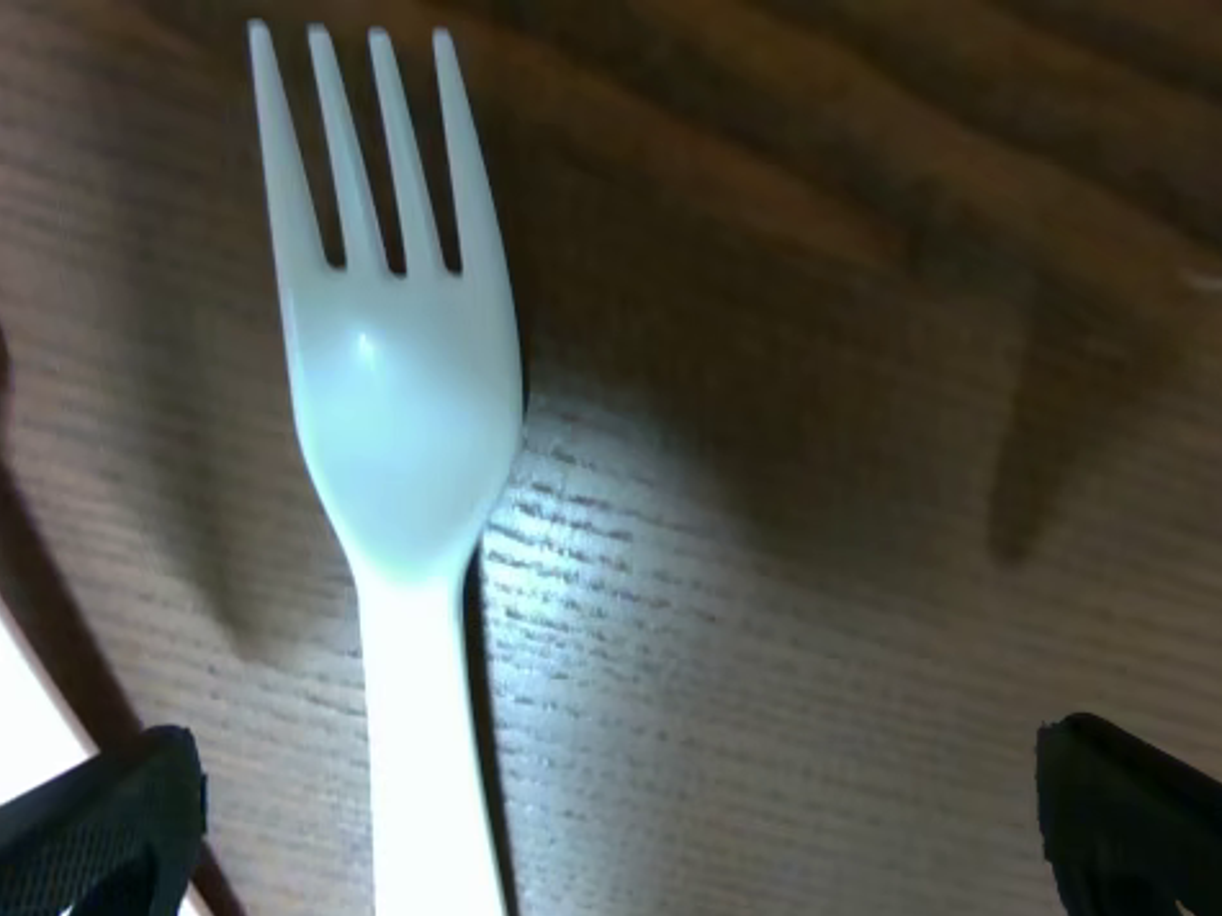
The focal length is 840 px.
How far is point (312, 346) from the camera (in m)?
0.093
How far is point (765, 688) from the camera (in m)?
0.119
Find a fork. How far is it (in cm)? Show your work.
Location: (402, 338)
Opposite edges: (314, 480), (513, 456)
Span in pixels = √((513 − 314)² + (480 − 456)²) = 200 px
Real span ≈ 2.3 cm
Depth = focal length × real span ÷ span in pixels = 840 × 2.3 ÷ 200 = 9.7 cm
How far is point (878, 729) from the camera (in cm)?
12.2
